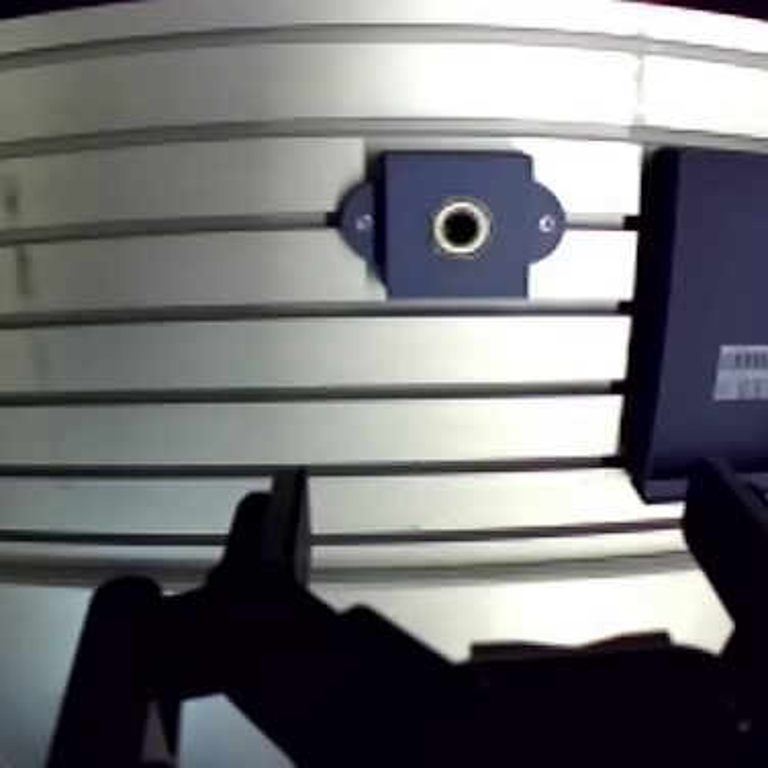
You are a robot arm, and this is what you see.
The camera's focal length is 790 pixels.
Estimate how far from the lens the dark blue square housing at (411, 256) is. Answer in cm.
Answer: 39.3 cm
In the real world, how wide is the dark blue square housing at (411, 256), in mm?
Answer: 76 mm
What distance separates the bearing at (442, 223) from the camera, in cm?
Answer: 38.7 cm
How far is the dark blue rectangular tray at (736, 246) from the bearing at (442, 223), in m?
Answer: 0.177 m
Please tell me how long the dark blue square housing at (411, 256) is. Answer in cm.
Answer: 12.5 cm
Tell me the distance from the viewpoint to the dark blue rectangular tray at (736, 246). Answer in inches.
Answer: 16.2 in
